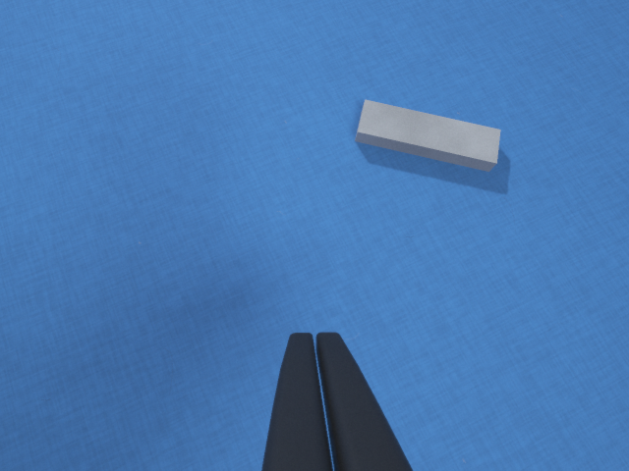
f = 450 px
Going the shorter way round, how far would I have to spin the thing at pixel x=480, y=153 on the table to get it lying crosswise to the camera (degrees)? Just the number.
13
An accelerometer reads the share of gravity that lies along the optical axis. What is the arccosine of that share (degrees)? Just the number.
19
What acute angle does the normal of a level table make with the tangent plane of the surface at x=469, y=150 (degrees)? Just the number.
90
